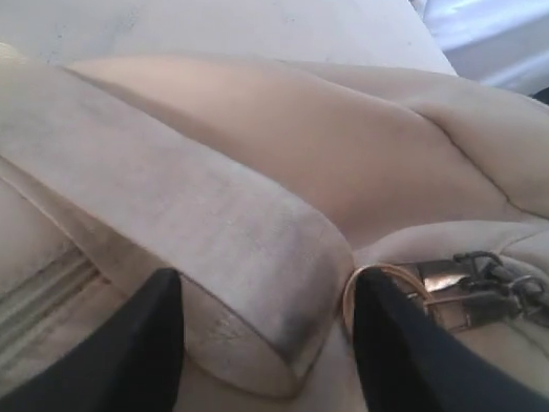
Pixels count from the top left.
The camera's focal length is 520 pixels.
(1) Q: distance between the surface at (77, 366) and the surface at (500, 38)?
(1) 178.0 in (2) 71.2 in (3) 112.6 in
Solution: (2) 71.2 in
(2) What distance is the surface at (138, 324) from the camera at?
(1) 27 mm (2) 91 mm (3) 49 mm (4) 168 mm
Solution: (2) 91 mm
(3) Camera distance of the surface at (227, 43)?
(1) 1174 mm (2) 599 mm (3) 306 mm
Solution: (3) 306 mm
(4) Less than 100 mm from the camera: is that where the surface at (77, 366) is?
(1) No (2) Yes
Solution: (2) Yes
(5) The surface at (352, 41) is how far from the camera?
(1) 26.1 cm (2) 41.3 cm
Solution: (2) 41.3 cm
